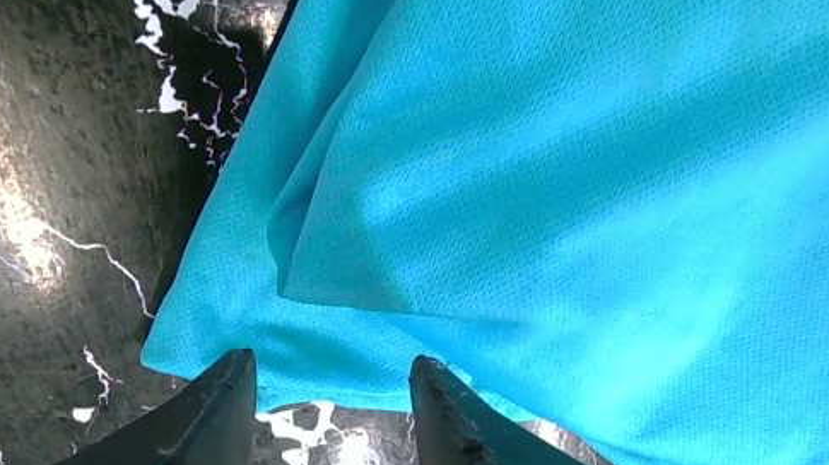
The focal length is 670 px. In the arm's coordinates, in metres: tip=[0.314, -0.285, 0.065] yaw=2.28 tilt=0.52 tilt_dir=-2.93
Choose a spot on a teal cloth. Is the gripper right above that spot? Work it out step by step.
Teal cloth: at (563, 147)
Going straight down, the gripper lands at: (293, 290)
Gap right in the picture ≈ 0.053 m
Gap up in the picture ≈ 0.048 m
Picture right, in the arm's axes = (cos(yaw), sin(yaw)) = (cos(2.28), sin(2.28)) = (-0.651, 0.759)
Picture up, in the arm's axes = (-sin(yaw), cos(yaw)) = (-0.759, -0.651)
Move = gap right · picture right + gap up · picture up = 0.053 · (-0.651, 0.759) + 0.048 · (-0.759, -0.651) = (-0.071, 0.009) m
New position = tip + move = (0.314, -0.285) + (-0.071, 0.009) = (0.243, -0.276) m
Length of the move = √((-0.071)² + 0.009²) = 0.072 m
Lined up (within 0.02 m)? 0.072 ≥ 0.02, so no
